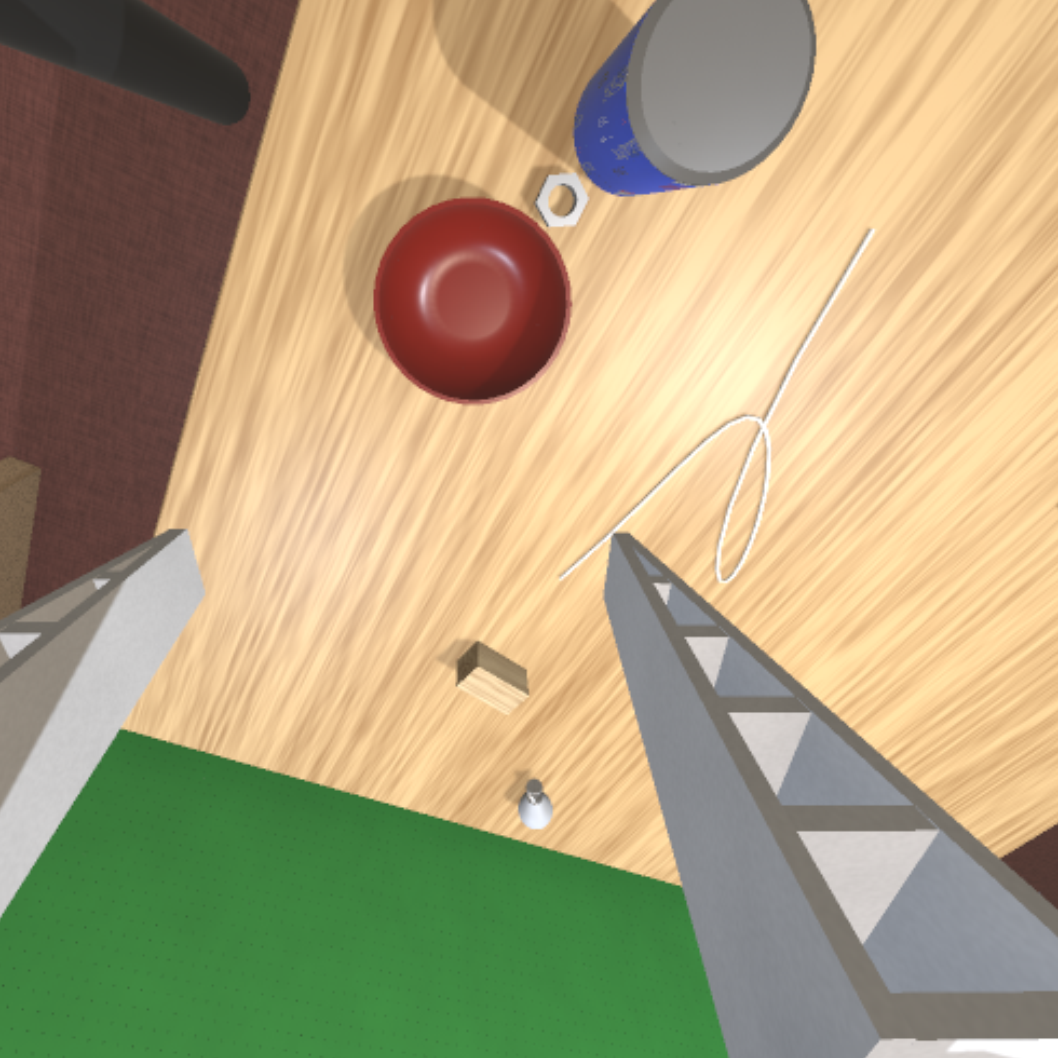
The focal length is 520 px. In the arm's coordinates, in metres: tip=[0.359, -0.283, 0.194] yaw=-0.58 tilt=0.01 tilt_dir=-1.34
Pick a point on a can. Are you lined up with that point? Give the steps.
Can: at (700, 80)
Where the gripper would land: (452, 330)
Gap right in the picture ≈ 0.092 m
Gap up in the picture ≈ 0.107 m
Picture right, in the arm's axes = (cos(yaw), sin(yaw)) = (cos(-0.58), sin(-0.58)) = (0.836, -0.548)
Picture up, in the arm's axes = (-sin(yaw), cos(yaw)) = (0.548, 0.836)
Move = gap right · picture right + gap up · picture up = 0.092 · (0.836, -0.548) + 0.107 · (0.548, 0.836) = (0.136, 0.039) m
Target = tip + move = (0.359, -0.283) + (0.136, 0.039) = (0.495, -0.244) m
Length of the move = √(0.136² + 0.039²) = 0.141 m
Lined up (within 0.02 m)? 0.141 ≥ 0.02, so no
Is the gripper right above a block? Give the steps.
Block: at (491, 679)
Where the gripper would land: (452, 330)
Gap right in the picture ≈ 0.029 m
Gap up in the picture ≈ -0.278 m
Picture right, in the arm's axes = (cos(yaw), sin(yaw)) = (cos(-0.58), sin(-0.58)) = (0.836, -0.548)
Picture up, in the arm's axes = (-sin(yaw), cos(yaw)) = (0.548, 0.836)
Move = gap right · picture right + gap up · picture up = 0.029 · (0.836, -0.548) + (-0.278) · (0.548, 0.836) = (-0.128, -0.248) m
Target = tip + move = (0.359, -0.283) + (-0.128, -0.248) = (0.231, -0.531) m
Length of the move = √((-0.128)² + (-0.248)²) = 0.279 m
Lined up (within 0.02 m)? 0.279 ≥ 0.02, so no
